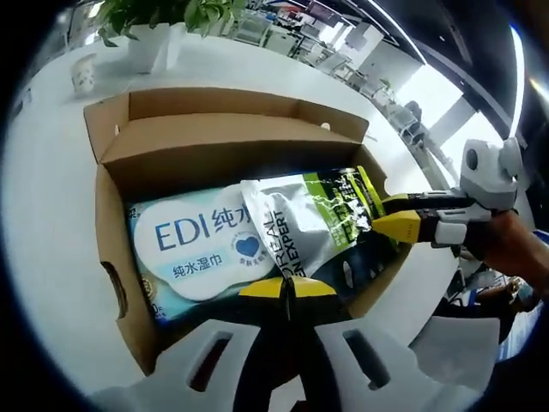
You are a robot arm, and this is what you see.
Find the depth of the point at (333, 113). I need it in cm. 26.8cm from the camera.
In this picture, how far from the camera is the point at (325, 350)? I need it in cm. Approximately 4.5cm.
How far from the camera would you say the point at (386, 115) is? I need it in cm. It's roughly 257.4cm from the lens.
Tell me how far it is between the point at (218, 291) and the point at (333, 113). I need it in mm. They're about 289mm apart.
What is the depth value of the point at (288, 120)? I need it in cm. Approximately 27.2cm.
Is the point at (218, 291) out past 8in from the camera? nope
